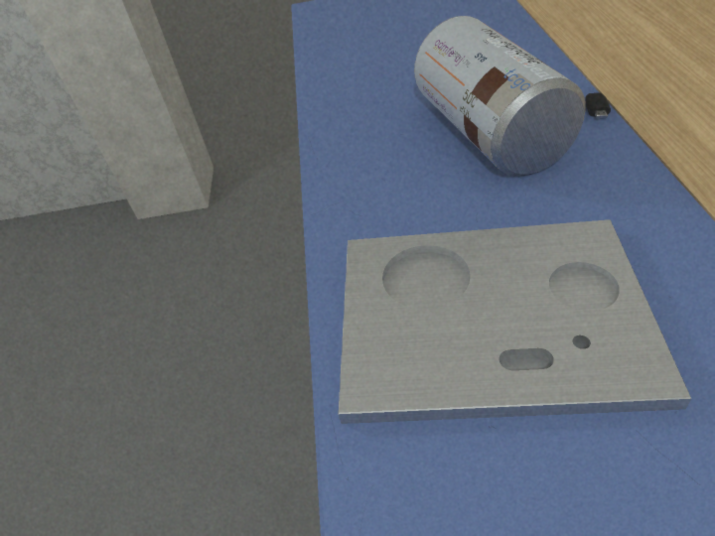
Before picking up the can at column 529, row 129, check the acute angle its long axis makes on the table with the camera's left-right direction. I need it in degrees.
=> about 70°
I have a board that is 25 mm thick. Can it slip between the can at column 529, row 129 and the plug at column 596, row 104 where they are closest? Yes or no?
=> yes
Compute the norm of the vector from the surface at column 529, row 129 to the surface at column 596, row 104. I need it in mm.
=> about 101 mm
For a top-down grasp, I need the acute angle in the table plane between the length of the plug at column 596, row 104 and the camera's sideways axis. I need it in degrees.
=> about 84°
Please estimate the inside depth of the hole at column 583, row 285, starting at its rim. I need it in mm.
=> about 4 mm
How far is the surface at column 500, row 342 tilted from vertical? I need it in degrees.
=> about 90°
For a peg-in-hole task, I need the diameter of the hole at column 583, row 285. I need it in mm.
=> about 34 mm
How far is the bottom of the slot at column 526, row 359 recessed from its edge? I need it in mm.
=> about 8 mm
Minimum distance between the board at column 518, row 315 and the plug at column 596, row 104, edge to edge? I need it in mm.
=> about 118 mm
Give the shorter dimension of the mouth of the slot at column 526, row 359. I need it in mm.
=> about 12 mm
